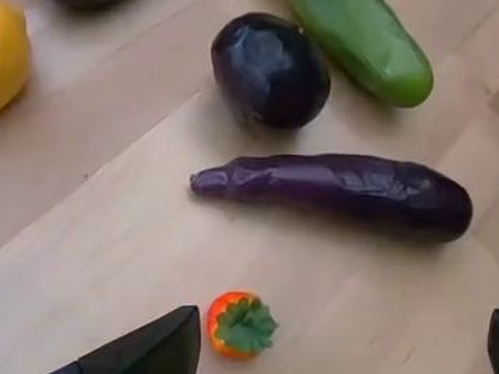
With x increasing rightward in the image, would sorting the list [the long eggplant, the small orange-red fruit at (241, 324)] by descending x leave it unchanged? yes
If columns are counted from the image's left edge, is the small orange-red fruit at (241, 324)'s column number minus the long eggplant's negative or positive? negative
